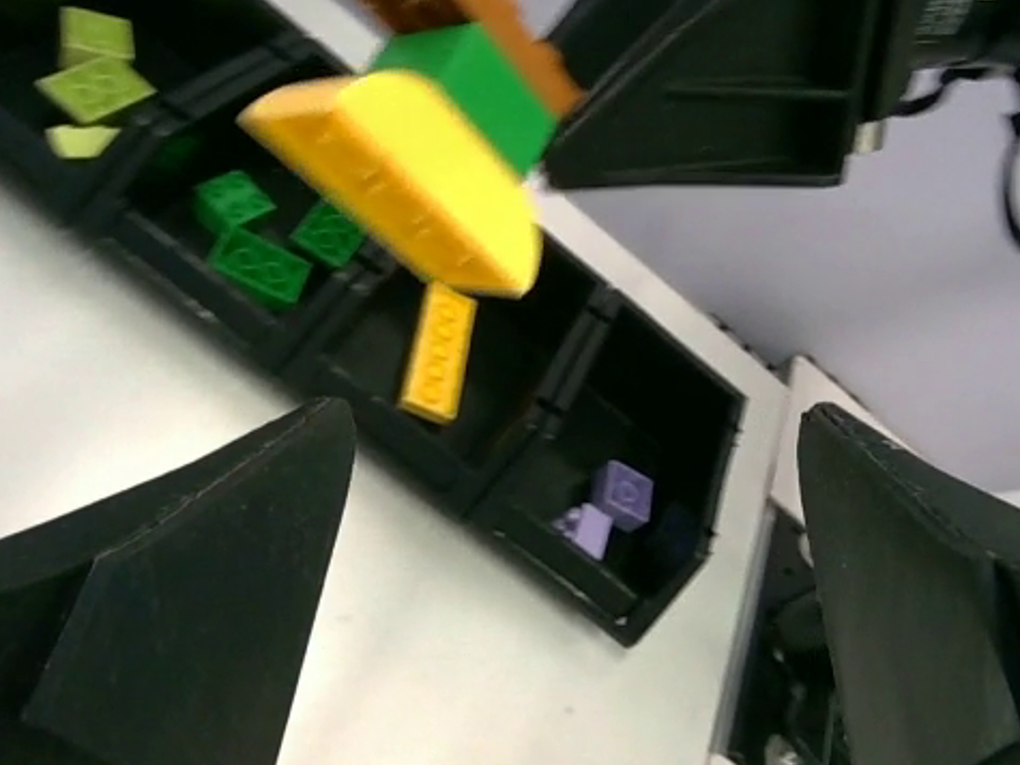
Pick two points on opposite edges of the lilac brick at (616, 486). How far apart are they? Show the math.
Actual span ≈ 4.3 cm
Endpoints: (599, 470), (649, 517)
Apparent span = √((649 − 599)² + (517 − 470)²) = 69 px
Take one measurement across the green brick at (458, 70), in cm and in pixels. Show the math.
Actual span ≈ 3.7 cm
Endpoints: (409, 35), (549, 135)
Apparent span = √((549 − 409)² + (135 − 35)²) = 172 px
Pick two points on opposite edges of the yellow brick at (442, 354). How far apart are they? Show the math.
Actual span ≈ 3.4 cm
Endpoints: (412, 347), (466, 360)
Apparent span = √((466 − 412)² + (360 − 347)²) = 56 px
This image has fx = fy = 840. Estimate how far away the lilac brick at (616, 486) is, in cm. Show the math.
Distance from the camera = focal length × actual span / apparent span = 840 × 4.3 / 69 = 52.3 cm
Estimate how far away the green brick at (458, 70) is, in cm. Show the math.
Distance from the camera = focal length × actual span / apparent span = 840 × 3.7 / 172 = 18.1 cm
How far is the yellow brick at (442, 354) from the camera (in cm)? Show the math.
Distance from the camera = focal length × actual span / apparent span = 840 × 3.4 / 56 = 51.0 cm
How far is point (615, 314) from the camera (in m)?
0.53
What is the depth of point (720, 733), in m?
0.49
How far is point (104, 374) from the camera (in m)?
0.40
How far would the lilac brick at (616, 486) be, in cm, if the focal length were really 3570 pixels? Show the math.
Distance from the camera = focal length × actual span / apparent span = 3570 × 4.3 / 69 = 222.5 cm
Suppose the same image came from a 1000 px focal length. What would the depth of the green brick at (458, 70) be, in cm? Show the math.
Distance from the camera = focal length × actual span / apparent span = 1000 × 3.7 / 172 = 21.5 cm
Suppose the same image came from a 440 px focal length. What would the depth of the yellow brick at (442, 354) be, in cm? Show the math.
Distance from the camera = focal length × actual span / apparent span = 440 × 3.4 / 56 = 26.7 cm
